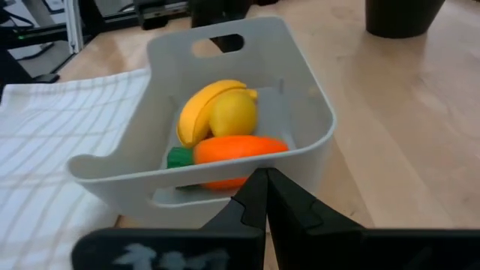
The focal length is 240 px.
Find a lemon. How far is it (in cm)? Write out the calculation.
Pixel: (234, 109)
Edges: (211, 113), (256, 113)
Apparent size = 256 - 211 = 45 px
True size ≈ 4.0 cm
Distance from the camera = focal length * true size / apparent size = 240 * 4.0 / 45 = 21.3 cm
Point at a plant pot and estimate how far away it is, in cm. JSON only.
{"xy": [399, 18], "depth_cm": 31.3}
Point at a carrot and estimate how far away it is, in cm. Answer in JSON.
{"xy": [229, 147], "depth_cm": 17.4}
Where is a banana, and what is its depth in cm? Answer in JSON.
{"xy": [192, 126], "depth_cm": 21.6}
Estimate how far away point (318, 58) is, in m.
0.32
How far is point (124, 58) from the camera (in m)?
0.44
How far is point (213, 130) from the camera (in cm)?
21.0
